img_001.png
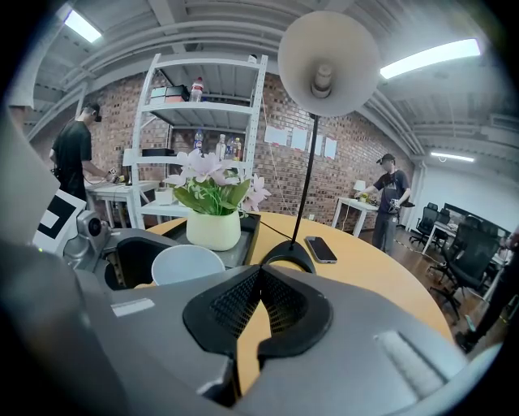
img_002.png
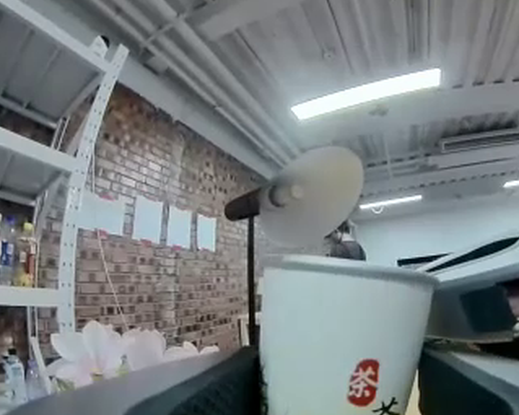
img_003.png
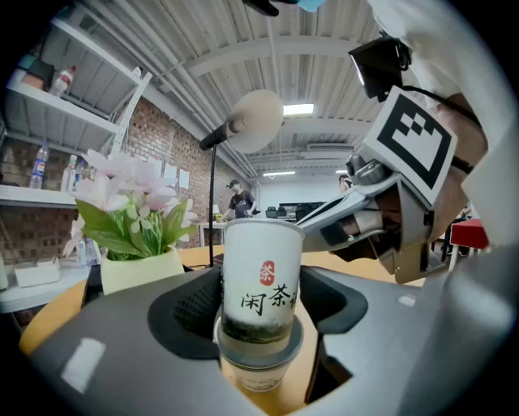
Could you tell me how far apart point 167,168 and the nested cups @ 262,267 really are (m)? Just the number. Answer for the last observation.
1.895

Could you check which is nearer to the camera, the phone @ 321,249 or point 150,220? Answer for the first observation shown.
phone @ 321,249

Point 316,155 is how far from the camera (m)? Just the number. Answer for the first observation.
1.581

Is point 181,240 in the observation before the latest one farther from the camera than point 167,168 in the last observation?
yes

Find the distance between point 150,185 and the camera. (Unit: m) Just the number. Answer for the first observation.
1.093

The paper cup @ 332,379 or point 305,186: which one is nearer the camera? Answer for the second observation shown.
paper cup @ 332,379

